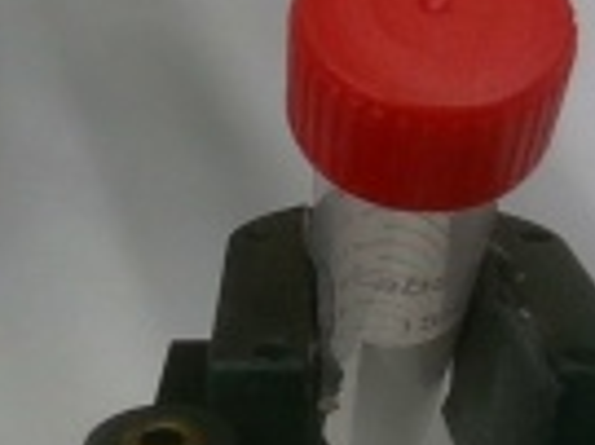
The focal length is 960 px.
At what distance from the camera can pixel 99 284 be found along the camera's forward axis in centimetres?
23.9

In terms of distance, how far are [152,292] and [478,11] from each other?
18.7cm

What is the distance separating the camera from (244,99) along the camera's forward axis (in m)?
0.274

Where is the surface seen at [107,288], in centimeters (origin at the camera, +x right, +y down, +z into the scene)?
(-4.7, 1.7, 23.8)

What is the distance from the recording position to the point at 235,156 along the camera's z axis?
26.2 cm

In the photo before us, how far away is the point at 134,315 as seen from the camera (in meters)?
0.234

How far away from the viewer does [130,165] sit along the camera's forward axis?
26.1 cm

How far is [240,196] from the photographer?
0.835ft

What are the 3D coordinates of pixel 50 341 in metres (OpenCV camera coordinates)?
(-0.059, 0.029, 0.230)

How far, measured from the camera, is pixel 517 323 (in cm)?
8.0

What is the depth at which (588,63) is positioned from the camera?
10.98 inches

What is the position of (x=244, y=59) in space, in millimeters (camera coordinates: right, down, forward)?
(-15, -48, 283)

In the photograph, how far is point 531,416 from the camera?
77 millimetres
